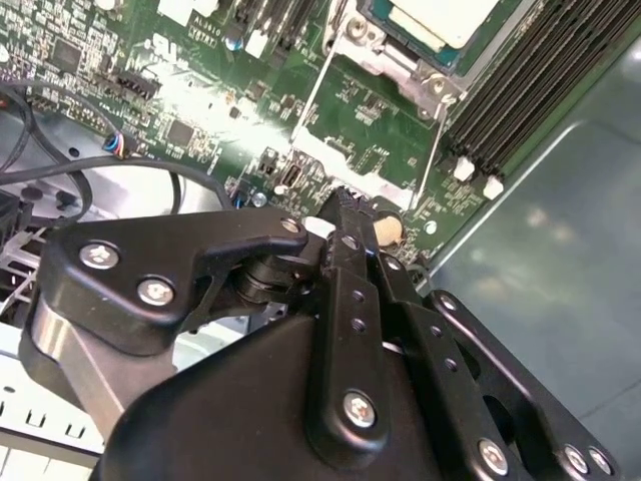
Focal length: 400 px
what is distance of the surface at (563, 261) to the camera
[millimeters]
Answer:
168 millimeters.
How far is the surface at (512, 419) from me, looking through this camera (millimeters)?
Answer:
94 millimeters.
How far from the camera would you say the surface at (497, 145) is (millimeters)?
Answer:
205 millimeters.
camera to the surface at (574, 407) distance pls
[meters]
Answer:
0.136 meters.
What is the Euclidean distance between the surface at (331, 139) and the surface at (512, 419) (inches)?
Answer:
5.9 inches.
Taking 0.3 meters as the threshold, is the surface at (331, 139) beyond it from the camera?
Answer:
No.
